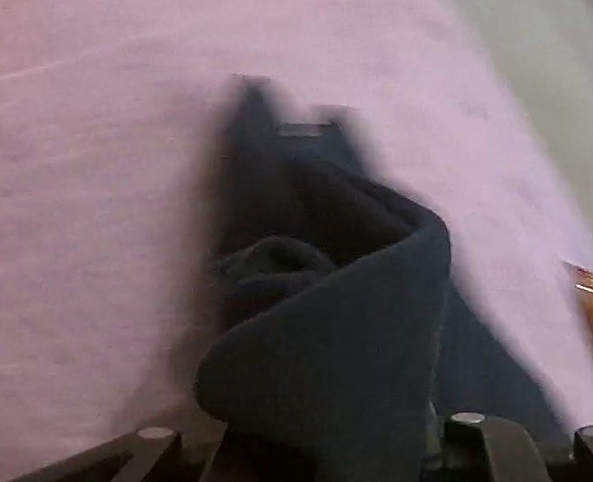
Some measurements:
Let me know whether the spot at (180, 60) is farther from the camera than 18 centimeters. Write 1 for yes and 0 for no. 1
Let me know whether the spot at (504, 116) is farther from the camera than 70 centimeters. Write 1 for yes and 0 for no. 1
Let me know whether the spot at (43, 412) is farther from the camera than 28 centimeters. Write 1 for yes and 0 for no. 0
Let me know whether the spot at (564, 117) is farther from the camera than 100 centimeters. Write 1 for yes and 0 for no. 1
